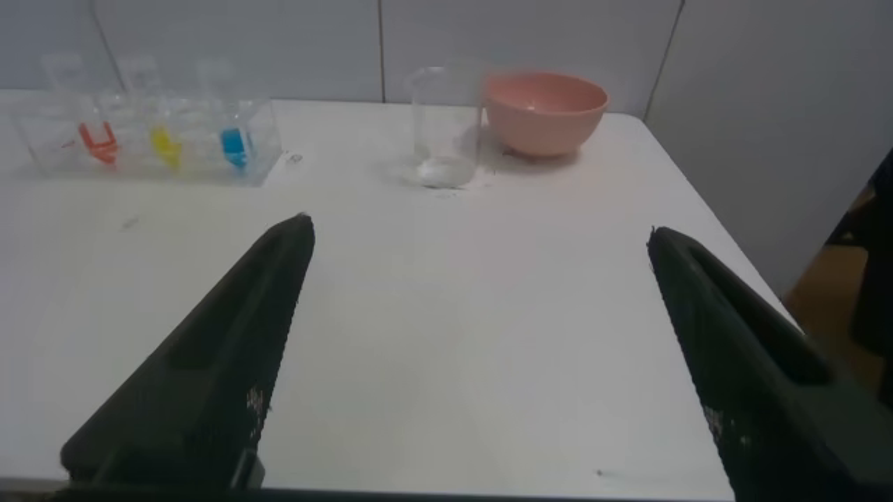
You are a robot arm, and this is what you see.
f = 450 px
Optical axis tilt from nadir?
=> About 52 degrees
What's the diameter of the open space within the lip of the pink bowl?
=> About 5.6 inches
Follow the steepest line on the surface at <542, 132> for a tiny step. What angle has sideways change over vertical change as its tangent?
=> About 18 degrees
